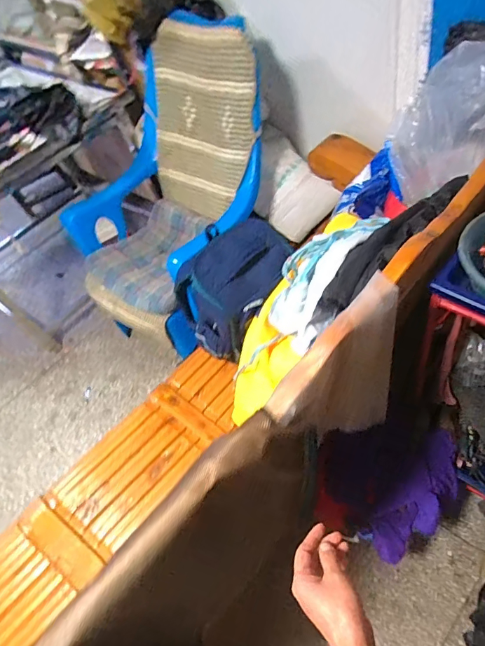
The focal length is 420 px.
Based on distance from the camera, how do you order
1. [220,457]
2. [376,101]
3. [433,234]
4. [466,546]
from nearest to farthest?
[220,457] < [433,234] < [466,546] < [376,101]

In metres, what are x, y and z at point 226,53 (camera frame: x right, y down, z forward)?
(-0.026, -0.820, 1.435)

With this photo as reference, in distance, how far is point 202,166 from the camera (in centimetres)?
169.5

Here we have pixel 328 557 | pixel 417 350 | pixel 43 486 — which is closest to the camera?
pixel 328 557

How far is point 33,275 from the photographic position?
250.9 centimetres

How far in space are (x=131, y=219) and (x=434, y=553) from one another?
222.0 cm

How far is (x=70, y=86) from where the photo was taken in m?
2.19

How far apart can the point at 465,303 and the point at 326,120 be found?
3.955 ft

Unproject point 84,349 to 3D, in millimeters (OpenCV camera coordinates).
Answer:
(-672, 138, 2005)

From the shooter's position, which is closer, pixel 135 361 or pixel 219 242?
pixel 219 242

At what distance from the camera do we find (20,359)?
208.8cm

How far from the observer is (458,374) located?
0.89 metres

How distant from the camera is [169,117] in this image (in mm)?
1709

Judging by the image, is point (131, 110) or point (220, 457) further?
point (131, 110)

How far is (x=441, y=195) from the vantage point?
2.926 feet

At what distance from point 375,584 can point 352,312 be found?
37.44 inches

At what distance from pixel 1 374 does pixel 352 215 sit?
1.71 metres

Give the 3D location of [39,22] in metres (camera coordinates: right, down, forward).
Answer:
(-0.889, -1.358, 2.297)

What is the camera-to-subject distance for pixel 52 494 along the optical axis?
119.9 cm

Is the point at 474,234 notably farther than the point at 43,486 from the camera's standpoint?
No

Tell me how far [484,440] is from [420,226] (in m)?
0.62

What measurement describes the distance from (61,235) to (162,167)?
42.65 inches

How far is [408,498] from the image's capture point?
93.7cm
